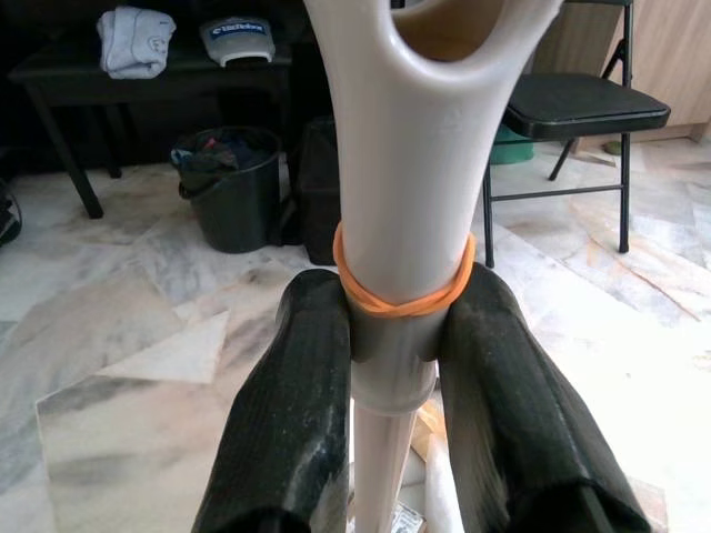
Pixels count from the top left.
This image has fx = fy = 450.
Looking through the camera, point (209, 178) is about 43.8 inches away.
Looking through the camera, point (659, 337) is about 41.8 inches away.
Looking through the camera, point (363, 368) is about 3.7 inches away.
